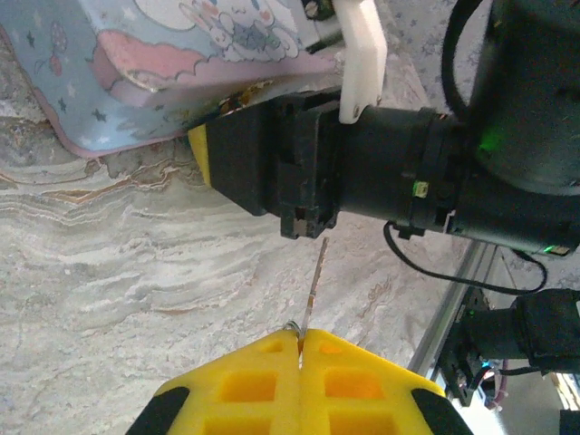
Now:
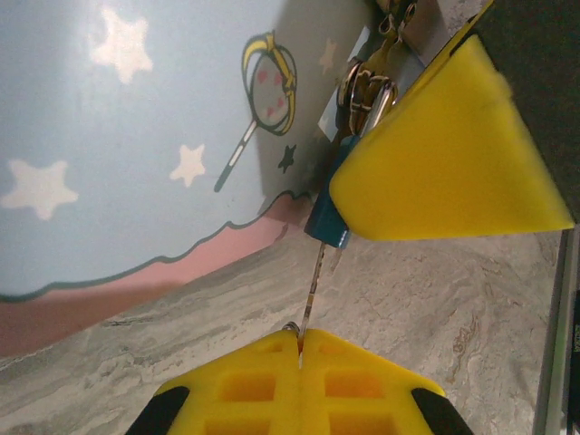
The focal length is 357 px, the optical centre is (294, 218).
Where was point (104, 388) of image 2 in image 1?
[132, 255]
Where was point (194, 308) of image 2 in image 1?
[194, 219]
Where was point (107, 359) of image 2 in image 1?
[135, 237]
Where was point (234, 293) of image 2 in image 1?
[222, 215]
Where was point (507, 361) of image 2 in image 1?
[404, 315]
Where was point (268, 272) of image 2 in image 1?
hidden
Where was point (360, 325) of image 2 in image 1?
[305, 262]
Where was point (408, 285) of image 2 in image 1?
[345, 243]
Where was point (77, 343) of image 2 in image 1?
[116, 222]
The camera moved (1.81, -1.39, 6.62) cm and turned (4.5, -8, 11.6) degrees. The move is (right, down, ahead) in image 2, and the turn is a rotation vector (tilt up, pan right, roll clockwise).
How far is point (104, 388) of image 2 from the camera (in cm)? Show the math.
In image 1: (132, 255)
Lens distortion: small
With the camera's turn undone = (132, 255) rotated by (-4.5, 8, -11.6) degrees = (200, 307)
Parallax in x = 200 - 104 = 96 px
Pixels from centre = 200 - 294 = -94 px
Depth = (focal length * move right - pixels from centre * move ahead) / parallax = (357 * 1.81 - (-94) * 6.62) / 96 = (646.17 - (-622.28)) / 96 = 1268.45 / 96 = 13.2 cm
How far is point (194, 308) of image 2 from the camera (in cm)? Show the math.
In image 1: (194, 219)
Lens distortion: small
With the camera's turn undone = (194, 219) rotated by (-4.5, 8, -11.6) degrees = (250, 261)
Parallax in x = 250 - 194 = 56 px
Pixels from centre = 250 - 294 = -44 px
Depth = (focal length * move right - pixels from centre * move ahead) / parallax = (357 * 1.81 - (-44) * 6.62) / 56 = (646.17 - (-291.28)) / 56 = 937.45 / 56 = 16.7 cm
